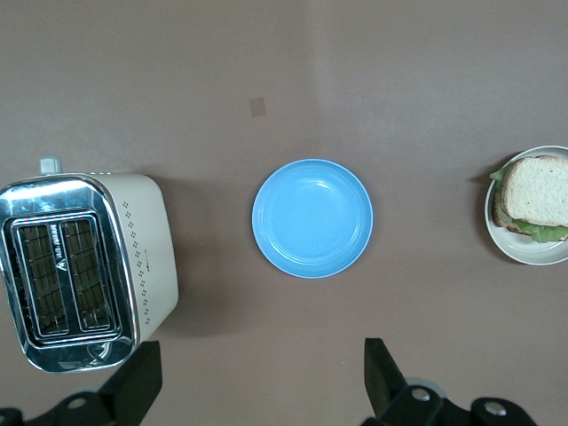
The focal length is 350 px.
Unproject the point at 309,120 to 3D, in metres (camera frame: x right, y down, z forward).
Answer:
(0.037, -0.160, 0.569)

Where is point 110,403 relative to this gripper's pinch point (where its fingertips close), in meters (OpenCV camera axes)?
(-0.047, -0.001, -0.053)

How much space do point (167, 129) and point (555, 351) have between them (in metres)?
0.789

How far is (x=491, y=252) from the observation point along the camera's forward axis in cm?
59.7

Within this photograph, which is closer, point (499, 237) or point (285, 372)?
point (499, 237)

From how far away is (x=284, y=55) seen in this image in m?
0.556

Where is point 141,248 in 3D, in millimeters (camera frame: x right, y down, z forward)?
(-195, 43, 460)

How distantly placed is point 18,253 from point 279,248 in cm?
35.7

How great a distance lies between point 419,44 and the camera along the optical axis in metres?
0.553

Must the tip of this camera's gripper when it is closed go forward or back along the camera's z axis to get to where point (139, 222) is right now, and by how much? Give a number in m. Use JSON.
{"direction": "forward", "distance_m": 0.302}

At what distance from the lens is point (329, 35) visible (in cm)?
55.2

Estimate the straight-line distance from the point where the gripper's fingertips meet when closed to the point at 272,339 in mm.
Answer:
481

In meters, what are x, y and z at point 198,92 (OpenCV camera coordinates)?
(-0.146, -0.204, 0.564)

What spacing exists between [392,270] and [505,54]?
1.310 ft

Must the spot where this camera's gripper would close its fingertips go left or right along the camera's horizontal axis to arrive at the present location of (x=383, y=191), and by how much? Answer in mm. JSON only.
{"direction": "right", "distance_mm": 175}

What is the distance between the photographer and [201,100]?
56.6cm

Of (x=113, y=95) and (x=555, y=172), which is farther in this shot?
(x=113, y=95)

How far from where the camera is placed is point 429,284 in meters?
0.603

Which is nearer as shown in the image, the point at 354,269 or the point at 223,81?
the point at 223,81

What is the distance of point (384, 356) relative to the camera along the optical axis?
13.0cm

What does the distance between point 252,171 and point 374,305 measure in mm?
318

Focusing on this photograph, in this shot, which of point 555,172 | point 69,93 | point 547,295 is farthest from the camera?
point 547,295

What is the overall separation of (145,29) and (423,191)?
0.530 meters

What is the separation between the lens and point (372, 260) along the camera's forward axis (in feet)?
1.963

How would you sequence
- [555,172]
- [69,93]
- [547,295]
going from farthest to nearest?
[547,295]
[69,93]
[555,172]

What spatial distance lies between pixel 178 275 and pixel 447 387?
530mm

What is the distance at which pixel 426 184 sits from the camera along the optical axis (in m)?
0.582
